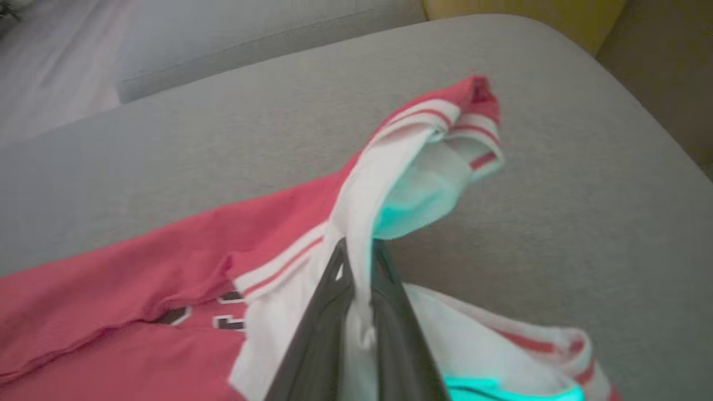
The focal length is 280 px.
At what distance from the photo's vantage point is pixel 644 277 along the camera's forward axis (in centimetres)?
15.2

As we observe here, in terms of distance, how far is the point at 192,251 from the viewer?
18.7 cm

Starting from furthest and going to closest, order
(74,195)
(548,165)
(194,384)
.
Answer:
(74,195), (548,165), (194,384)

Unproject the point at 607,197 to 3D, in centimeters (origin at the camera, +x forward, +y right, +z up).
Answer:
(17.7, 16.7, 1.7)

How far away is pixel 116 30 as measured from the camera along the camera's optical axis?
1393 millimetres

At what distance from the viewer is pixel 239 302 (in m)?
0.17

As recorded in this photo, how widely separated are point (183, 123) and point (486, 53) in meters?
0.31

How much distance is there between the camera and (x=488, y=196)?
0.19 meters

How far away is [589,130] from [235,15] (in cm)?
50.7

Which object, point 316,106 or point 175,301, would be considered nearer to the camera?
point 175,301

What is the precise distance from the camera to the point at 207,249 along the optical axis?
187mm

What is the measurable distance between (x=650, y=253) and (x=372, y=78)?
0.25m

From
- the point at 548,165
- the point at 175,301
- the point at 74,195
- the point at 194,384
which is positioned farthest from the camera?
the point at 74,195

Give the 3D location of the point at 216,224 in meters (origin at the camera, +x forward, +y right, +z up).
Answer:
(0.190, -0.098, -0.001)

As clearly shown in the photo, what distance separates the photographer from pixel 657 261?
6.08 inches

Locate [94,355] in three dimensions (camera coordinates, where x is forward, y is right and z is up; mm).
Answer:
(164, -165, -83)

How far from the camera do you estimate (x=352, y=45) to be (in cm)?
30.7

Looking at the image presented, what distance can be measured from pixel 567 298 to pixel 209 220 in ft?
0.76

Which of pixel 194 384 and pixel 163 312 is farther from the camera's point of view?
pixel 163 312

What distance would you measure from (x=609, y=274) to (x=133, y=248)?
304mm

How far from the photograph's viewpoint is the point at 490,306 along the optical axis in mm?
156

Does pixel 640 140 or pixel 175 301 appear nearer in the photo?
pixel 175 301

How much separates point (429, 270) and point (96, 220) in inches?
10.63
